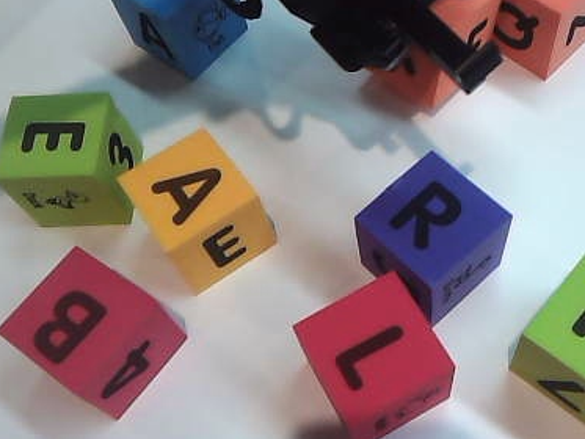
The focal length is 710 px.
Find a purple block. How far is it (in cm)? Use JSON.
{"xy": [430, 231], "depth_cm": 31.5}
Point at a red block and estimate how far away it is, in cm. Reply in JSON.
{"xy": [370, 356], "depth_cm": 29.4}
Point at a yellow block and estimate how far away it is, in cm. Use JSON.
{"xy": [198, 206], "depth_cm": 33.1}
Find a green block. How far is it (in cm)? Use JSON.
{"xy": [66, 156], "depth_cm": 34.9}
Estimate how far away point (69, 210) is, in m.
0.375
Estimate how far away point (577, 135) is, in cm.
38.6
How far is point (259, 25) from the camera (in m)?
0.438
